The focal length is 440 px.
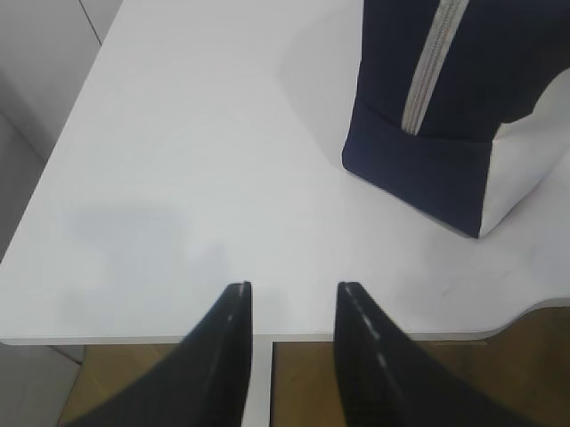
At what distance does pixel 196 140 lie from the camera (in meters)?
0.411

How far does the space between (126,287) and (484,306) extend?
0.252 meters

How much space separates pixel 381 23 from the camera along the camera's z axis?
0.790ft

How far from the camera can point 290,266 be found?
1.065 ft

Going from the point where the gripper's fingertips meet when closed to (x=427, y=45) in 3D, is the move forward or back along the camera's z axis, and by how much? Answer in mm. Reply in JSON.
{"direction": "forward", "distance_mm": 111}

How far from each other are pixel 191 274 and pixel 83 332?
82 millimetres

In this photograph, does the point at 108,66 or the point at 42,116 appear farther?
the point at 42,116

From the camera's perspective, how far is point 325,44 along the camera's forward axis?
486mm

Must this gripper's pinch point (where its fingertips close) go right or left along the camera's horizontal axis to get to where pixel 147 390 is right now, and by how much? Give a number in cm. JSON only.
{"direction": "left", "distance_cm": 2.5}

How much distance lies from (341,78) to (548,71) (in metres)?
0.240

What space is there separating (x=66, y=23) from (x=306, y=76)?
0.450 meters

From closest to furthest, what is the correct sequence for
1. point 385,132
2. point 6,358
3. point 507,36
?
point 507,36 → point 385,132 → point 6,358

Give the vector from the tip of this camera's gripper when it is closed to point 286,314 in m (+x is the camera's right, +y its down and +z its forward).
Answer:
(-0.002, 0.044, 0.183)

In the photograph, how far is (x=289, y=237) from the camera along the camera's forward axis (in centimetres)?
34.0

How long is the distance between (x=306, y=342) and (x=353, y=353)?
0.775ft

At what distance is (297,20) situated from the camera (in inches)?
20.36

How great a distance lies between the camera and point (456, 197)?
0.298 m

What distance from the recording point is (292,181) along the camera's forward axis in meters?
0.374

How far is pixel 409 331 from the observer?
0.289m

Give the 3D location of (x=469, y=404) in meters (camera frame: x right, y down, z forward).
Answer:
(0.027, 0.031, 0.066)

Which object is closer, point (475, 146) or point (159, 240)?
point (475, 146)

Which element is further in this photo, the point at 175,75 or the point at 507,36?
the point at 175,75

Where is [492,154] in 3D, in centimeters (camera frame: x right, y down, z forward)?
(12.6, -2.7, 26.8)

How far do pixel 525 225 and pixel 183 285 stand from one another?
259mm

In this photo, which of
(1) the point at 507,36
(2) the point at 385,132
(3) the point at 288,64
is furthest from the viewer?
(3) the point at 288,64

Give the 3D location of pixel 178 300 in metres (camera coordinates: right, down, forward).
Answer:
(-0.077, 0.073, 0.316)

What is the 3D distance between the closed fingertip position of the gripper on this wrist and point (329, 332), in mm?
183
